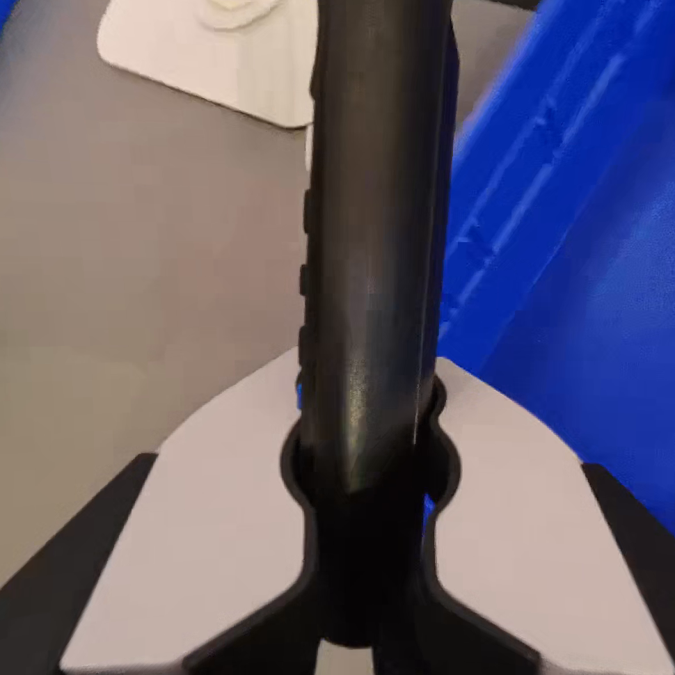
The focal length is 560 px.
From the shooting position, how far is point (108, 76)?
0.435 m

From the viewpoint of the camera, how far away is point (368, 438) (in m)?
0.091

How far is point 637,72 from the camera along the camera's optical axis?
23.0 centimetres

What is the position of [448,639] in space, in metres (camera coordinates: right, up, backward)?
(0.014, -0.039, -0.066)

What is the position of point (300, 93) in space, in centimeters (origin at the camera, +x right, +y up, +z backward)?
(-2.0, 13.6, -34.5)

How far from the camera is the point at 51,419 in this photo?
1.238 feet

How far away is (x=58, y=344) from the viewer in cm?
39.2

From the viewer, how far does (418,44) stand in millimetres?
87

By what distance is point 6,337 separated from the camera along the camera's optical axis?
41.7 cm

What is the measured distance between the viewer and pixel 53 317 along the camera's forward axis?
40.0cm

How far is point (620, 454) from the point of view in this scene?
0.727 ft

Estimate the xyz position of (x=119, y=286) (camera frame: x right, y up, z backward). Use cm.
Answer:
(-14.0, 2.8, -37.9)
